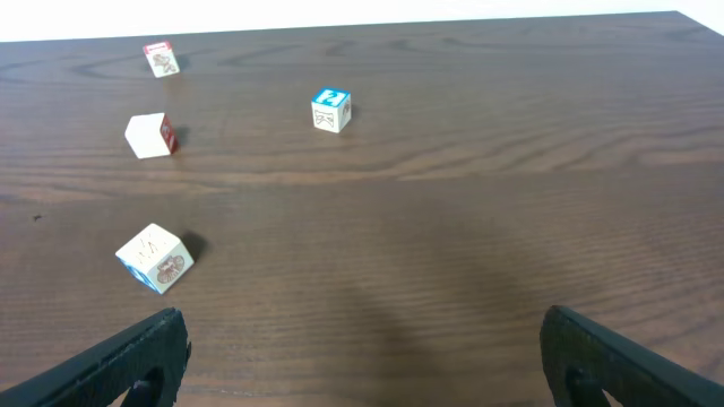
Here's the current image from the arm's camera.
The left-right offset of the hand-picture block located at 149,130 with respect to the end effector is 0.190 metres to the left.
Along the tool axis, the hand-picture block located at 149,130 sits beyond the tool tip by 0.253 metres.
